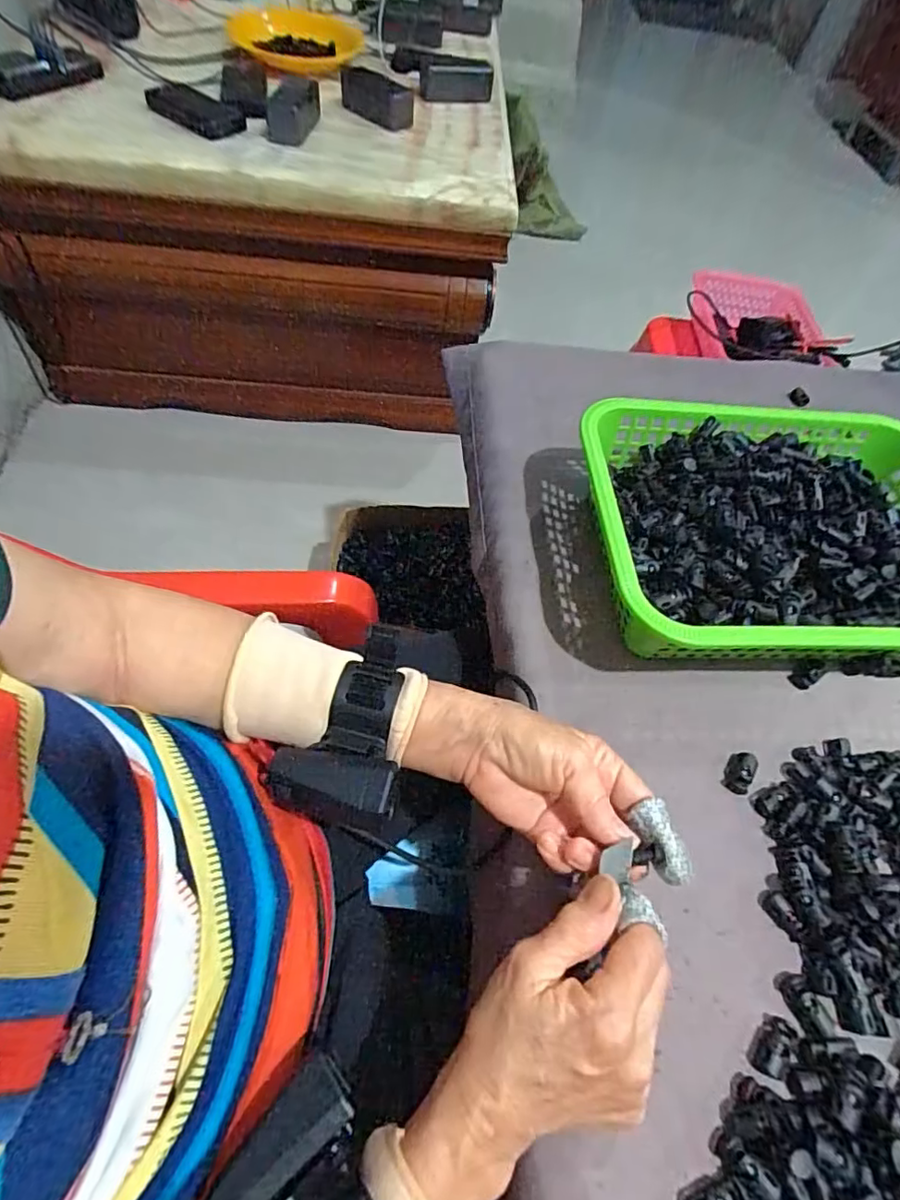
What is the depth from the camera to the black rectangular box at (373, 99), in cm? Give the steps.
Edges: (340, 80), (414, 117)
Physical span across the line of sight ~ 14.2 cm
Apparent span = sqrt((414 - 340)**2 + (117 - 80)**2) = 83 px
Focal length ~ 570 px
Distance = focal length * physical span / apparent span = 570 * 14.2 / 83 = 97.5 cm
